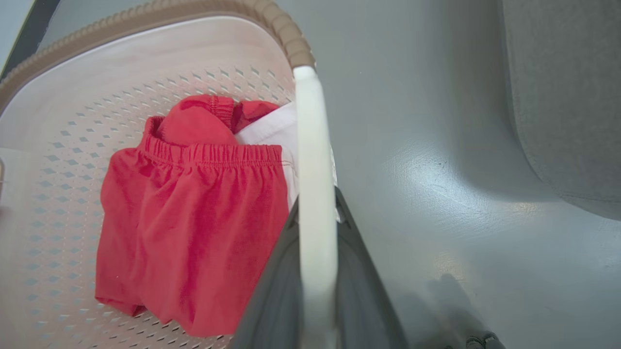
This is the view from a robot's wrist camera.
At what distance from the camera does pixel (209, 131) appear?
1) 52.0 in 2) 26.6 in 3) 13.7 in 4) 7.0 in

4

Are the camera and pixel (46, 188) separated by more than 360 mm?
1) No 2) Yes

1

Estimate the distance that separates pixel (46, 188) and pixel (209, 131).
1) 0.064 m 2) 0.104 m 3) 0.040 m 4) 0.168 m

4

